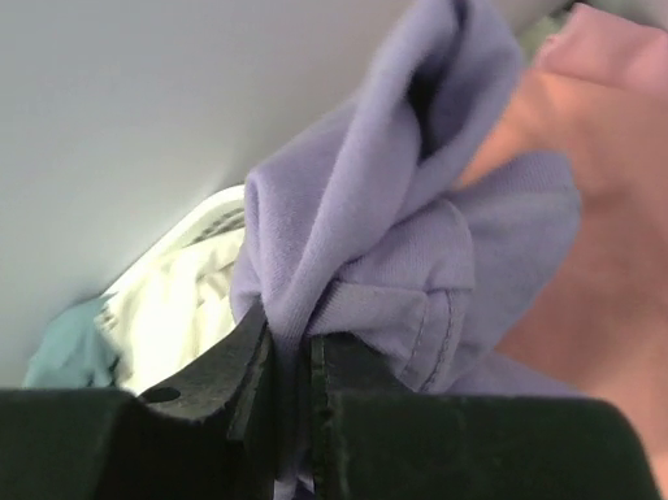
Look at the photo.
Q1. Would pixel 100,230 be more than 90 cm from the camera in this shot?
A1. no

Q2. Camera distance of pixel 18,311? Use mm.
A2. 416 mm

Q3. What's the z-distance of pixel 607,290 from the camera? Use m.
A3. 0.299 m

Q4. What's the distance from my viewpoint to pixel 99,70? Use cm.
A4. 26.8 cm

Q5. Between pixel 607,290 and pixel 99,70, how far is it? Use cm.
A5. 31.0 cm

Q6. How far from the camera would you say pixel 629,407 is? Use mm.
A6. 293 mm

